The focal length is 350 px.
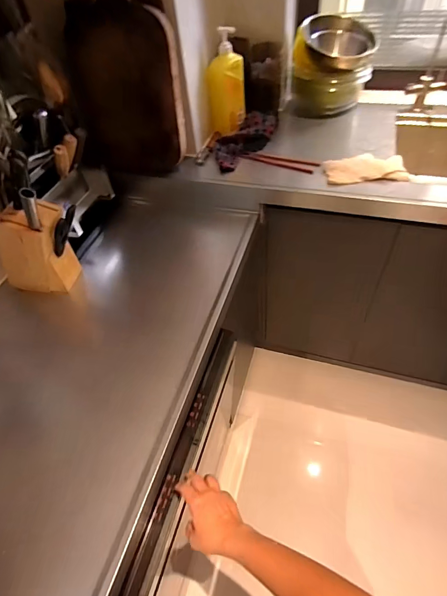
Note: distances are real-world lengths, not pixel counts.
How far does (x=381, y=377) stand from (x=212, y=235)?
1.11 metres

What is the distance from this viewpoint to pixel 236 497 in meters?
1.35

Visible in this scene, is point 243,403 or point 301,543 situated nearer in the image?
point 301,543

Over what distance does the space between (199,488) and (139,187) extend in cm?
87.7

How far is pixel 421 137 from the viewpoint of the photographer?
50.31 inches

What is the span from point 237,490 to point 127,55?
1.48m

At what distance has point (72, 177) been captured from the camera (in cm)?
103.9

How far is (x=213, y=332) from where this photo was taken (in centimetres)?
79.5

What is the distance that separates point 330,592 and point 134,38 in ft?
3.84

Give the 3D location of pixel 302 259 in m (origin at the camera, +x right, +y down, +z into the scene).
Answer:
(0.311, -0.152, 1.384)

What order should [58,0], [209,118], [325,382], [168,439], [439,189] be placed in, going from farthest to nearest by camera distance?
[325,382]
[439,189]
[209,118]
[58,0]
[168,439]

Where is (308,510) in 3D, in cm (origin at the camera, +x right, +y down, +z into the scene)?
(32.0, 79.9, 132.2)

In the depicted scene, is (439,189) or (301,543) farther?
(439,189)

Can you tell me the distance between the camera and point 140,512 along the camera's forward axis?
563 millimetres

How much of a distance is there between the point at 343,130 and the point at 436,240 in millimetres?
556

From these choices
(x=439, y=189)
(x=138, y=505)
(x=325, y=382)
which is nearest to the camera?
(x=138, y=505)

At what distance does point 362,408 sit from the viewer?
1.68 metres

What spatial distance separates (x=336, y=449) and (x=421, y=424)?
18.66 inches

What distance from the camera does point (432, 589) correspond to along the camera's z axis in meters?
1.29

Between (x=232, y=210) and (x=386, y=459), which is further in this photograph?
(x=386, y=459)

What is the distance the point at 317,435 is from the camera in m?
1.53

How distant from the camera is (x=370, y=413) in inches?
65.96

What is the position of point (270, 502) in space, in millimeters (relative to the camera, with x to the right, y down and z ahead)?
(184, 800, 1373)
